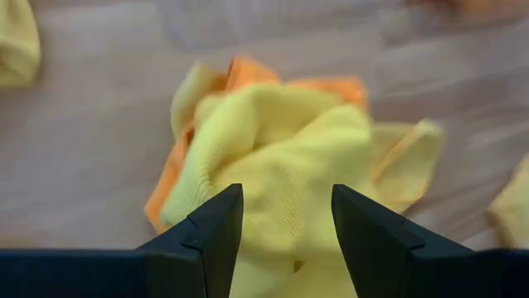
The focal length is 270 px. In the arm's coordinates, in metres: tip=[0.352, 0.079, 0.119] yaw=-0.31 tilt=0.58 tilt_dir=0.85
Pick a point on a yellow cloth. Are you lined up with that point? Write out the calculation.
Yellow cloth: pixel (19, 36)
Spot straight below the gripper: (262, 199)
Error right in the image ≈ -0.166 m
Error up in the image ≈ 0.116 m
Image right, in the arm's axes = (cos(yaw), sin(yaw)) = (cos(-0.31), sin(-0.31)) = (0.952, -0.305)
Image up, in the arm's axes = (-sin(yaw), cos(yaw)) = (0.305, 0.952)
Move = error right · image right + error up · image up = -0.166 · (0.952, -0.305) + 0.116 · (0.305, 0.952) = (-0.123, 0.161) m
New position = tip + move = (0.352, 0.079) + (-0.123, 0.161) = (0.229, 0.240) m
Length of the move = √((-0.123)² + 0.161²) = 0.203 m
Lined up (within 0.02 m)? 0.203 ≥ 0.02, so no
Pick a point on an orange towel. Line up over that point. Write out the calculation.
Orange towel: pixel (246, 74)
Spot straight below the gripper: (262, 199)
Error right in the image ≈ -0.006 m
Error up in the image ≈ 0.088 m
Image right, in the arm's axes = (cos(yaw), sin(yaw)) = (cos(-0.31), sin(-0.31)) = (0.952, -0.305)
Image up, in the arm's axes = (-sin(yaw), cos(yaw)) = (0.305, 0.952)
Move = error right · image right + error up · image up = -0.006 · (0.952, -0.305) + 0.088 · (0.305, 0.952) = (0.021, 0.086) m
New position = tip + move = (0.352, 0.079) + (0.021, 0.086) = (0.373, 0.165) m
Length of the move = √(0.021² + 0.086²) = 0.089 m
Lined up already (within 0.02 m)? 0.089 ≥ 0.02, so no
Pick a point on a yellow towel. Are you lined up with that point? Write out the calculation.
Yellow towel: pixel (509, 207)
Spot straight below the gripper: (262, 199)
Error right in the image ≈ 0.302 m
Error up in the image ≈ -0.009 m
Image right, in the arm's axes = (cos(yaw), sin(yaw)) = (cos(-0.31), sin(-0.31)) = (0.952, -0.305)
Image up, in the arm's axes = (-sin(yaw), cos(yaw)) = (0.305, 0.952)
Move = error right · image right + error up · image up = 0.302 · (0.952, -0.305) + (-0.009) · (0.305, 0.952) = (0.285, -0.101) m
New position = tip + move = (0.352, 0.079) + (0.285, -0.101) = (0.637, -0.022) m
Length of the move = √(0.285² + (-0.101)²) = 0.302 m
Lined up (within 0.02 m)? 0.302 ≥ 0.02, so no
